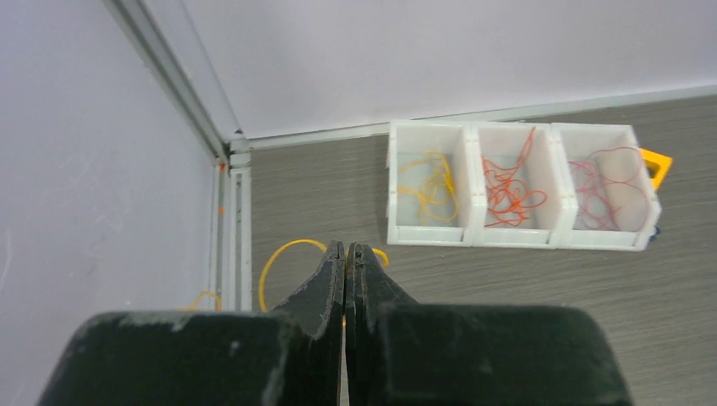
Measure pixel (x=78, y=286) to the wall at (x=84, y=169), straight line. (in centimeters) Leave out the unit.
10.1

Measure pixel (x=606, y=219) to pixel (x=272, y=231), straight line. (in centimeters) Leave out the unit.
51.6

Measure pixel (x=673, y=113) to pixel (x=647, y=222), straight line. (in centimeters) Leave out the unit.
30.3

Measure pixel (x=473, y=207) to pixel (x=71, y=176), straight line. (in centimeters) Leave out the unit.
43.9

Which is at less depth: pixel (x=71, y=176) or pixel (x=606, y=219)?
pixel (x=71, y=176)

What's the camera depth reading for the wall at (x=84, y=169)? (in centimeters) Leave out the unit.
31.9

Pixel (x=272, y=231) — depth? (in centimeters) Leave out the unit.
56.3

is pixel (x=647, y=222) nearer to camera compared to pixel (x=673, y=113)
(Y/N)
Y.

